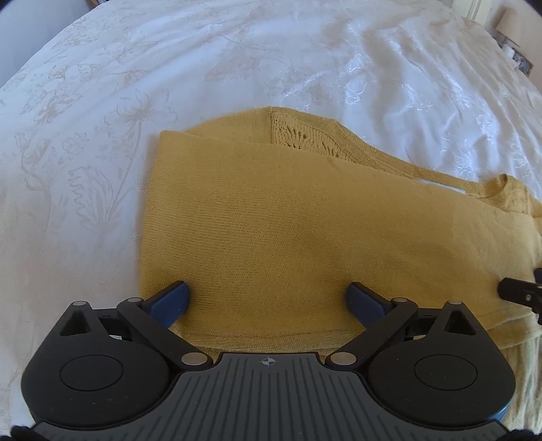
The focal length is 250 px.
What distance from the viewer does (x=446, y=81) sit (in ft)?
0.791

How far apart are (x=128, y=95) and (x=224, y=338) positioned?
22.9 centimetres

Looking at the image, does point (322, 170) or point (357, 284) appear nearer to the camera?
point (357, 284)

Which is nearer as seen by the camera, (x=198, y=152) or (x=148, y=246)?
(x=148, y=246)

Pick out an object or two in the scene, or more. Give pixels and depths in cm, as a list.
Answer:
- white floral bedspread [101, 101]: 19.1 cm
- mustard knit sweater [271, 221]: 14.1 cm

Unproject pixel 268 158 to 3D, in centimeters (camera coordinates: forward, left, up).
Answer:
(15.6, 0.0, 4.4)

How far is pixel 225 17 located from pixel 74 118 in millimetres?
276

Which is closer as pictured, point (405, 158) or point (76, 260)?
point (76, 260)

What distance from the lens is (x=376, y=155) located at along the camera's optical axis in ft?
0.559

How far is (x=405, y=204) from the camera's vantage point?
0.150 m

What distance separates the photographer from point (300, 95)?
194mm

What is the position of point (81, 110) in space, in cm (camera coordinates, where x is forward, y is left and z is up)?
(18.7, 19.4, 12.2)

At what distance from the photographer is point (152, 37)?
25.5 centimetres

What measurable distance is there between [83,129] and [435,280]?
305 mm

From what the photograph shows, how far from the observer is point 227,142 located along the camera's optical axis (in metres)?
0.161

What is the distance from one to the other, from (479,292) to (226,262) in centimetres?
17.3

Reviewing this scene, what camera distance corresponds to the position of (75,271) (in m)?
0.123

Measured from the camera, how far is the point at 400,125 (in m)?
0.190
